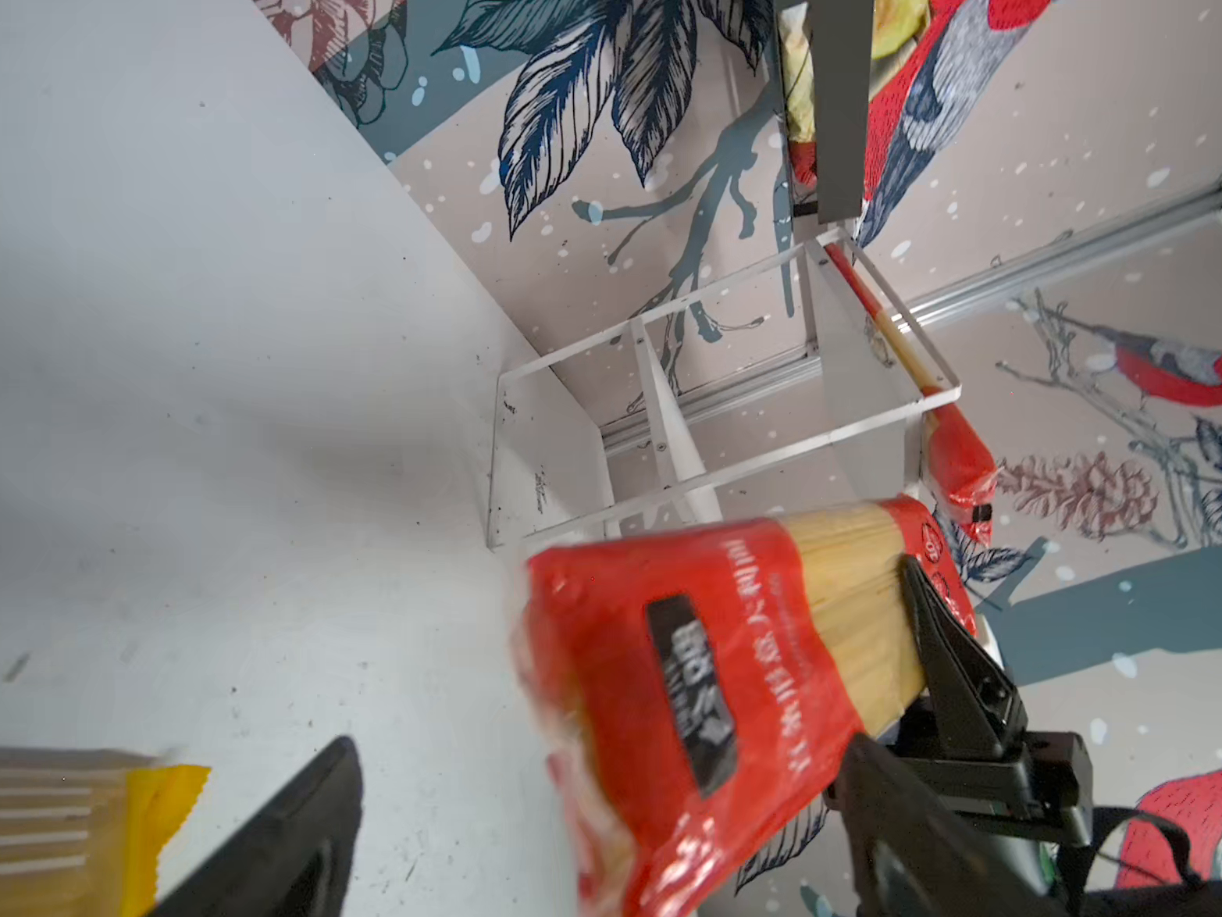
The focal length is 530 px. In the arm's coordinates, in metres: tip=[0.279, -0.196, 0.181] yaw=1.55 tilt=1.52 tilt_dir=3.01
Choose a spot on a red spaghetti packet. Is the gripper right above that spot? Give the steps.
Red spaghetti packet: at (676, 666)
Going straight down, the gripper lands at: (35, 906)
Error right in the image ≈ 0.020 m
Error up in the image ≈ 0.027 m
Image right, in the arm's axes = (cos(yaw), sin(yaw)) = (cos(1.55), sin(1.55)) = (0.021, 1.000)
Image up, in the arm's axes = (-sin(yaw), cos(yaw)) = (-1.000, 0.021)
Move = error right × image right + error up × image up = 0.020 × (0.021, 1.000) + 0.027 × (-1.000, 0.021) = (-0.027, 0.021) m
Target = tip + move = (0.279, -0.196) + (-0.027, 0.021) = (0.252, -0.175) m
Distance to move = √((-0.027)² + 0.021²) = 0.034 m
Lined up (within 0.02 m)? 0.034 ≥ 0.02, so no
